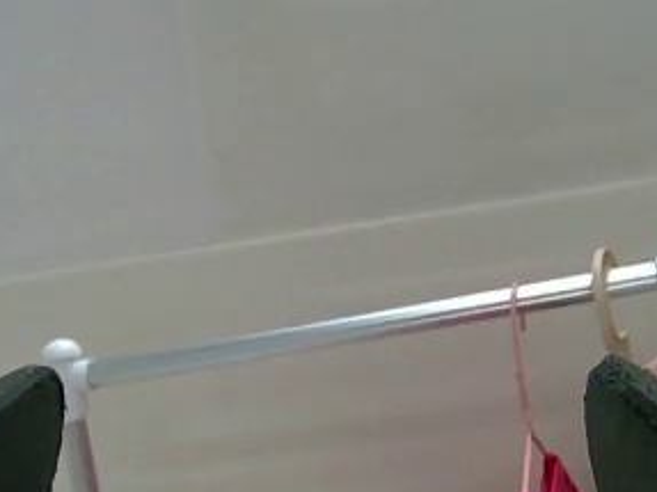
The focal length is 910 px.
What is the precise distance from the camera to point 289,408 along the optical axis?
0.89 metres

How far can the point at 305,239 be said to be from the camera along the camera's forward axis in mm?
881

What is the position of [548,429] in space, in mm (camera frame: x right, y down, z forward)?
(209, 174, 851)

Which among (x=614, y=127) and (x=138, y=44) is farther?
(x=138, y=44)

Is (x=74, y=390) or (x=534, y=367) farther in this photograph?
(x=534, y=367)

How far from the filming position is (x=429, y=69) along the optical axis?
889mm

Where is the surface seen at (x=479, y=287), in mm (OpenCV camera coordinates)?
(145, 40, 866)

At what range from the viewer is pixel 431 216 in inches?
34.39

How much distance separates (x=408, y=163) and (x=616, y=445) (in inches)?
30.44

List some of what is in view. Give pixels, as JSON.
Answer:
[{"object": "thin salmon-pink wire hanger", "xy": [520, 387]}]

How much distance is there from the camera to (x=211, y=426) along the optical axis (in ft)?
2.98

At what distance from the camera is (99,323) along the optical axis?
911mm

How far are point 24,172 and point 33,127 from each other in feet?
0.16

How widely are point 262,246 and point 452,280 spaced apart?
18.7 centimetres

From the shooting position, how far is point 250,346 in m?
0.67

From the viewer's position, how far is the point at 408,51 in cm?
89.2

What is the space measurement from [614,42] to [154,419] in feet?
1.92

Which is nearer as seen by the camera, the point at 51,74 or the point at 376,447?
the point at 376,447
